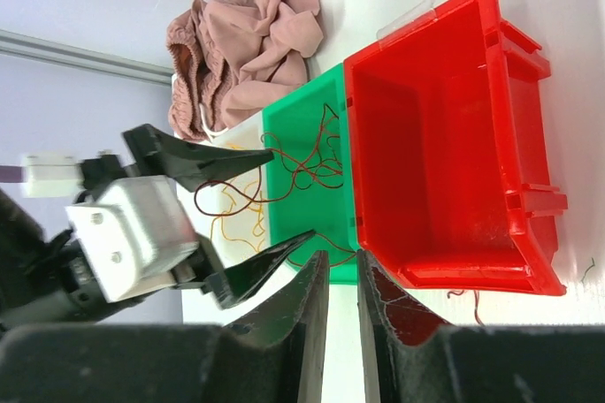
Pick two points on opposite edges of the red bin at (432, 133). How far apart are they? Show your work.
Real size ≈ 13.1 cm
Edges: (351, 160), (545, 144)
Size in pixels = √((545 − 351)² + (160 − 144)²) = 195 px
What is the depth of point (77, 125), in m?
0.72
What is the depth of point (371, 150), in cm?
28.4
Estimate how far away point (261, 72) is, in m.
0.47
